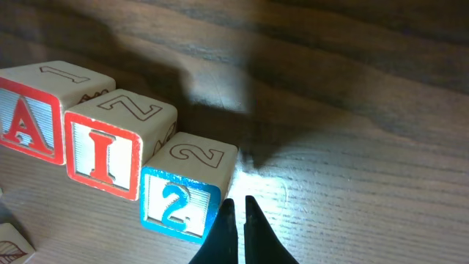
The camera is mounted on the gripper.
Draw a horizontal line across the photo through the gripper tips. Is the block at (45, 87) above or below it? above
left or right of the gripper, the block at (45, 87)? left
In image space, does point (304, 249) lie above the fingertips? no
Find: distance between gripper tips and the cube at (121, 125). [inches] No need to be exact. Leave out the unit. 2
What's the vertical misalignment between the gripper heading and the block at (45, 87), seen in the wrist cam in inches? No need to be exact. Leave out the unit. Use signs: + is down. -2
